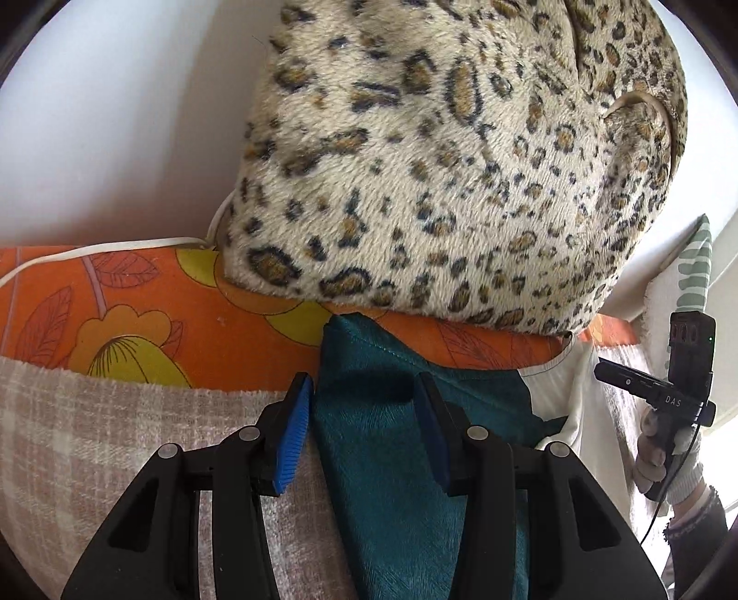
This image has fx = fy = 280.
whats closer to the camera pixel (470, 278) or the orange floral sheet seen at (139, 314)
the orange floral sheet seen at (139, 314)
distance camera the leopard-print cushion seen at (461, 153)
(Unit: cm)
11.9 cm
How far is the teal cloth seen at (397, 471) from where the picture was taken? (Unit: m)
0.108 m
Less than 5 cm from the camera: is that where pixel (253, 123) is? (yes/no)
no
